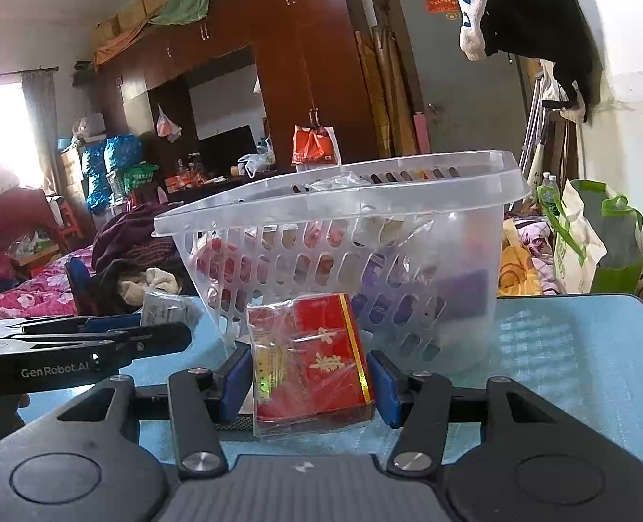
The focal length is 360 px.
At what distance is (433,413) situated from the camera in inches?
2.89

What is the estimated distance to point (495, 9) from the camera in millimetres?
813

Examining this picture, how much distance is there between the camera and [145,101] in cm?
278.8

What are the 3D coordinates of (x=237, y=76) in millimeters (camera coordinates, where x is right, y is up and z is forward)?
(-740, 1652, 2846)

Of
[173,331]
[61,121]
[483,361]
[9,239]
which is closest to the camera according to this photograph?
[173,331]

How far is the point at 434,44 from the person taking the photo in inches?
83.75

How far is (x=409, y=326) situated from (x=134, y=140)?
3.399 m

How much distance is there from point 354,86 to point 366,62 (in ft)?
0.683

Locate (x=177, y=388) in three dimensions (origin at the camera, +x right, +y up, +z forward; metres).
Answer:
(-0.037, -0.033, 0.083)

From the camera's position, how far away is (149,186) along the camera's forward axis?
291.5 cm

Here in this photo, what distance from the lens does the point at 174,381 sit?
0.285 ft

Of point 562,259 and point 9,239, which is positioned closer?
point 562,259

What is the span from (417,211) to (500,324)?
0.481 ft

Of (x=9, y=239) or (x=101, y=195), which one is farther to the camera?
(x=101, y=195)

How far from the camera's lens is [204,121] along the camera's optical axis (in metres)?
3.156

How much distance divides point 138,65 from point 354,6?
6.628 ft

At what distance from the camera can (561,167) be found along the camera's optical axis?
123.1 centimetres

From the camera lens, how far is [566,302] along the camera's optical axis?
9.98 inches

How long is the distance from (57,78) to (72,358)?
4253 millimetres

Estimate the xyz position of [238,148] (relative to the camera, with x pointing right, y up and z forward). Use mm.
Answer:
(-705, 969, 2919)

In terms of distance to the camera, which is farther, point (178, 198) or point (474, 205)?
point (178, 198)

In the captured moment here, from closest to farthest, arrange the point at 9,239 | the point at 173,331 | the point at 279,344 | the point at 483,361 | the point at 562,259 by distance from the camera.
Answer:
the point at 279,344 → the point at 173,331 → the point at 483,361 → the point at 562,259 → the point at 9,239

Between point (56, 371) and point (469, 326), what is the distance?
0.227 meters
